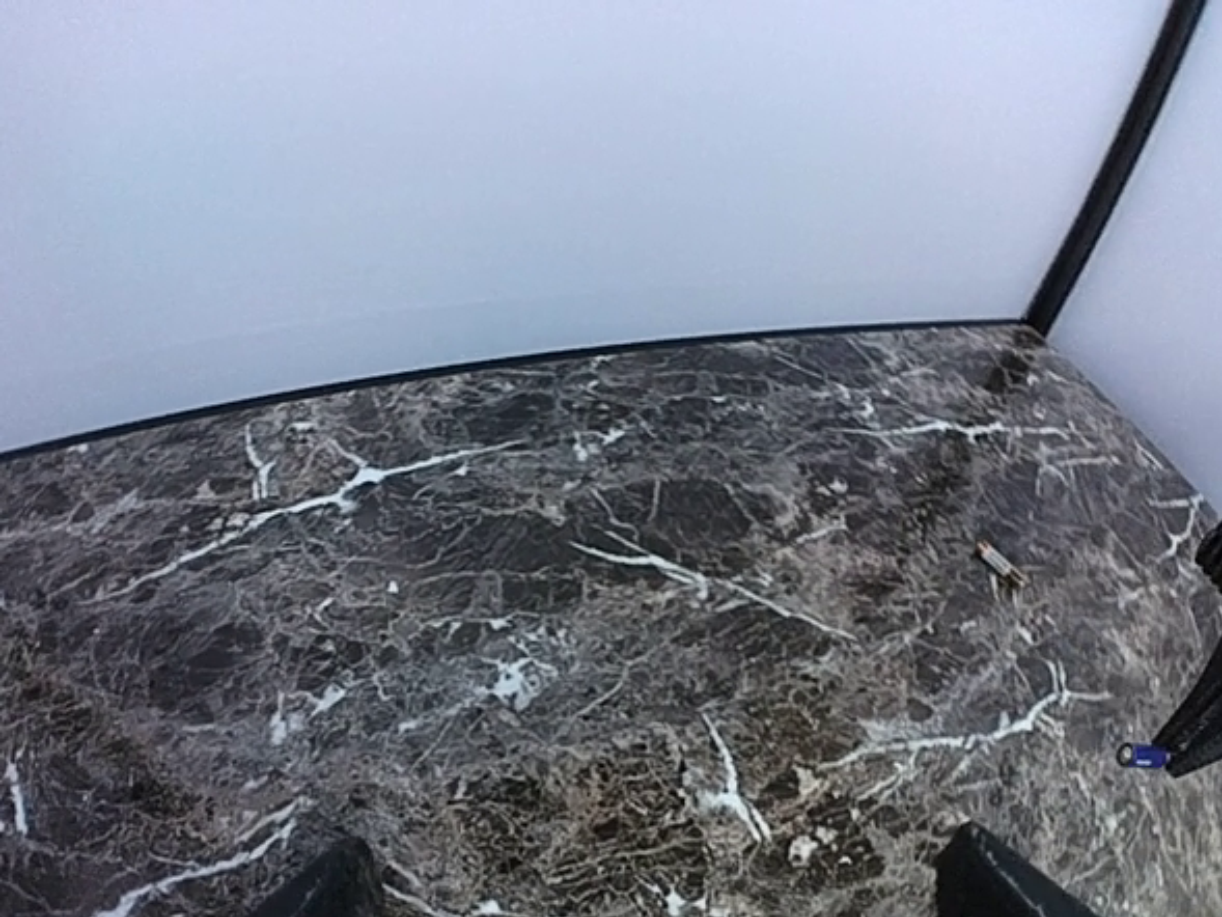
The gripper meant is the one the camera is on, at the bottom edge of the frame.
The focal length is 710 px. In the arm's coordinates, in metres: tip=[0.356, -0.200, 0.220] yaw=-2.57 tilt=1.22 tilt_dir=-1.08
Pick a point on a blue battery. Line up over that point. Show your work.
Blue battery: pixel (1154, 756)
Spot straight below the gripper: below the picture
Gap right in the picture ~ 0.232 m
Gap up in the picture ~ 0.061 m
Picture right, in the arm's axes = (cos(yaw), sin(yaw)) = (cos(-2.57), sin(-2.57)) = (-0.841, -0.541)
Picture up, in the arm's axes = (-sin(yaw), cos(yaw)) = (0.541, -0.841)
Move = gap right * picture right + gap up * picture up = 0.232 * (-0.841, -0.541) + 0.061 * (0.541, -0.841) = (-0.162, -0.177) m
Goal = tip + move = (0.356, -0.200) + (-0.162, -0.177) = (0.194, -0.377) m
Distance to move = sqrt((-0.162)**2 + (-0.177)**2) = 0.240 m
Lined up to begin with (within 0.02 m)? 0.240 >= 0.02, so no
